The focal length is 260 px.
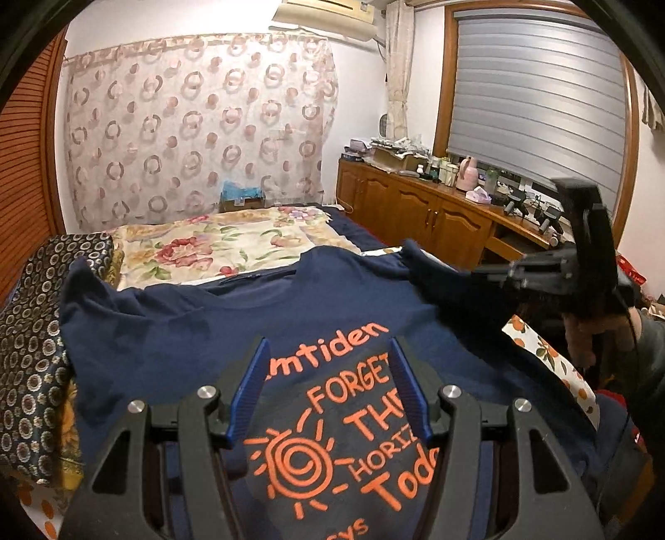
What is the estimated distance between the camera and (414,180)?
156.3 cm

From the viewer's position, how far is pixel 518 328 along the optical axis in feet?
0.99

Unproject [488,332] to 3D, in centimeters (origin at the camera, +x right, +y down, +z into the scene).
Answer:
(19.8, 7.0, 26.9)

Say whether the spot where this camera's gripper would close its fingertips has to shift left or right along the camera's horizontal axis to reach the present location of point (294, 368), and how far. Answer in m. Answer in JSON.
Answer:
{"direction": "left", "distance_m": 0.032}

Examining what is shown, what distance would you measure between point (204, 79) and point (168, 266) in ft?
4.99

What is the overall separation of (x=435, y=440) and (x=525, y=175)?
1829 millimetres

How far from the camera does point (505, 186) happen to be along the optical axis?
52.63 inches

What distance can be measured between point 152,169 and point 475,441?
7.047 ft

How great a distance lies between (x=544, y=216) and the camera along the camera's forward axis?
944mm

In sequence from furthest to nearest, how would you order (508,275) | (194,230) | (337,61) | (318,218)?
(337,61) → (318,218) → (194,230) → (508,275)

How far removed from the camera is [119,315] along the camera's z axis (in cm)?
18.9

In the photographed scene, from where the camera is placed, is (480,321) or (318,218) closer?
(480,321)

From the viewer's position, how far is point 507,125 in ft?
3.87

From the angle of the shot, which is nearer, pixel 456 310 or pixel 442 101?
pixel 456 310

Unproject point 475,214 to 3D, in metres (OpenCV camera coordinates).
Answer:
(0.787, -0.331, 1.189)

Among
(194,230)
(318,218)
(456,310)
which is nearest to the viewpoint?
(456,310)

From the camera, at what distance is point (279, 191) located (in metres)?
2.07

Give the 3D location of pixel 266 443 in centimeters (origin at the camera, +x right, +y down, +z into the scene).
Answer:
(-4.8, 12.8, 16.1)

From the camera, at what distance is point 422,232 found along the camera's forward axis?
5.091 feet

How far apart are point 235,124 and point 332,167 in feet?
3.18

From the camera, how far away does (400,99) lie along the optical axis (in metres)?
1.73

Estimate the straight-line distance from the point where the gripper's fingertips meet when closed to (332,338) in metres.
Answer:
0.14

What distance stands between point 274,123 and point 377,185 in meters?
0.97

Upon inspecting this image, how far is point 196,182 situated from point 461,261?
1953mm

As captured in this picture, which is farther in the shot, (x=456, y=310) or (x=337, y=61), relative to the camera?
(x=337, y=61)

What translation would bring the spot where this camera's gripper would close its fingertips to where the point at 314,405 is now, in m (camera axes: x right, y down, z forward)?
(-0.013, 0.074, 0.065)

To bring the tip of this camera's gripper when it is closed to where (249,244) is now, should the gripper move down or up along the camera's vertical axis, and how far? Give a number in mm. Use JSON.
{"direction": "up", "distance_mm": 171}
